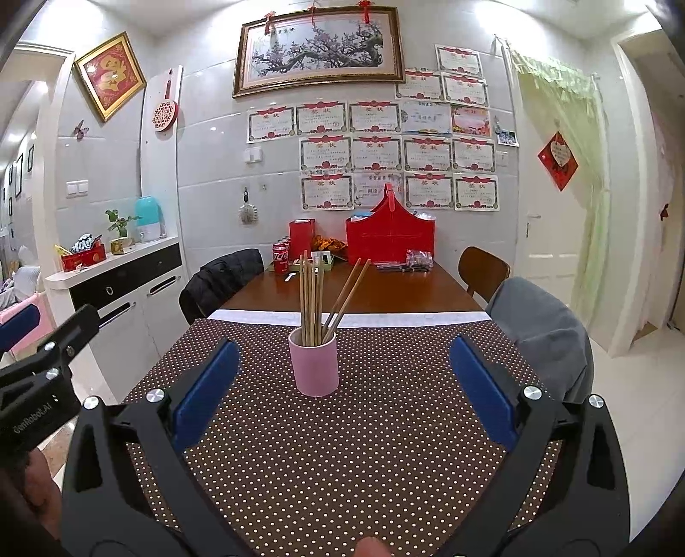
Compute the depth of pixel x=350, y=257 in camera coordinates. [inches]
About 48.7 inches.

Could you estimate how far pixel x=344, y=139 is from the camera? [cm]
I'd estimate 124.7 centimeters.

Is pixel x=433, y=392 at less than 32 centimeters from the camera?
No

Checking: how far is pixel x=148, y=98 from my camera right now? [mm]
Approximately 1134 millimeters.

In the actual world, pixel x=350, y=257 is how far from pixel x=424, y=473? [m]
Around 1.034 meters.

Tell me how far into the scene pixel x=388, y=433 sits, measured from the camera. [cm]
About 33.1 centimeters from the camera.

